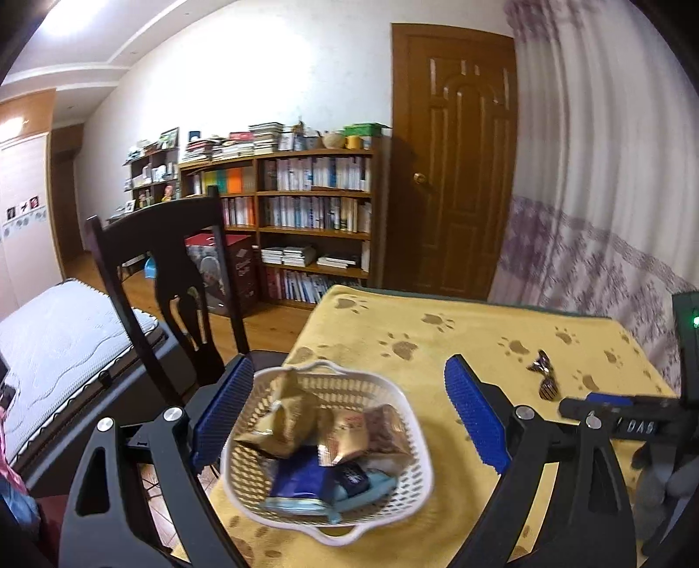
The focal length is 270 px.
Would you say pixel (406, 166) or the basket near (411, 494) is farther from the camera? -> pixel (406, 166)
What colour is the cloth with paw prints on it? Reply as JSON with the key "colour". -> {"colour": "yellow"}
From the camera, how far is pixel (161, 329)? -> 1.05 meters
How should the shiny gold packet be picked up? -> Pinch it gently by a loose edge so that it doesn't tear or get crushed.
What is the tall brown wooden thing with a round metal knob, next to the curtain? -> A door
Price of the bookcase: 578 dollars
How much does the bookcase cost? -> 578 dollars
